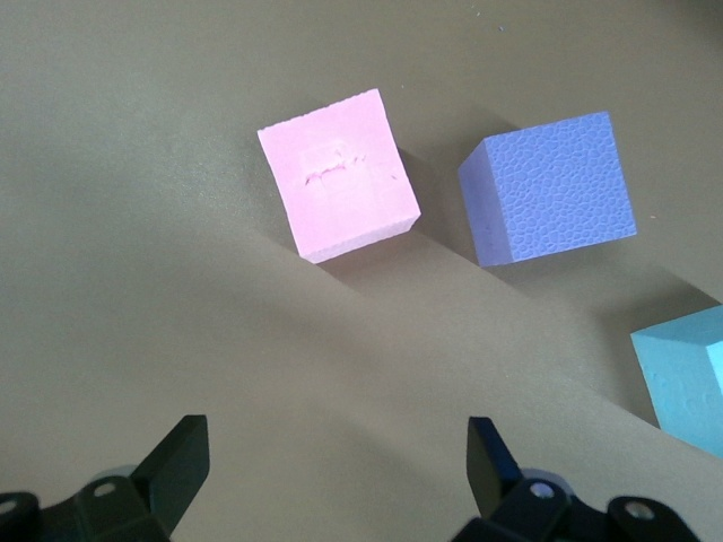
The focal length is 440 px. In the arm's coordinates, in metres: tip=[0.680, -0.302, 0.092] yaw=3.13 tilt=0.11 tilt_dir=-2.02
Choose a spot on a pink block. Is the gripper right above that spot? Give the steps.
Pink block: pixel (345, 189)
Spot straight below the gripper: (340, 383)
Offset right in the picture ≈ 0.004 m
Offset up in the picture ≈ 0.102 m
Picture right, in the arm's axes = (cos(yaw), sin(yaw)) = (cos(3.13), sin(3.13)) = (-1.000, 0.012)
Picture up, in the arm's axes = (-sin(yaw), cos(yaw)) = (-0.012, -1.000)
Move = offset right × picture right + offset up × picture up = 0.004 × (-1.000, 0.012) + 0.102 × (-0.012, -1.000) = (-0.005, -0.102) m
Target = tip + move = (0.680, -0.302) + (-0.005, -0.102) = (0.675, -0.404) m
Distance to move = √((-0.005)² + (-0.102)²) = 0.102 m
Lined up (within 0.02 m)? 0.102 ≥ 0.02, so no
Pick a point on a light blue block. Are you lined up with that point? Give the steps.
Light blue block: pixel (679, 350)
Spot straight below the gripper: (340, 383)
Offset right in the picture ≈ 0.176 m
Offset up in the picture ≈ 0.021 m
Picture right, in the arm's axes = (cos(yaw), sin(yaw)) = (cos(3.13), sin(3.13)) = (-1.000, 0.012)
Picture up, in the arm's axes = (-sin(yaw), cos(yaw)) = (-0.012, -1.000)
Move = offset right × picture right + offset up × picture up = 0.176 × (-1.000, 0.012) + 0.021 × (-0.012, -1.000) = (-0.176, -0.019) m
Target = tip + move = (0.680, -0.302) + (-0.176, -0.019) = (0.504, -0.321) m
Distance to move = √((-0.176)² + (-0.019)²) = 0.177 m
Lined up (within 0.02 m)? 0.177 ≥ 0.02, so no
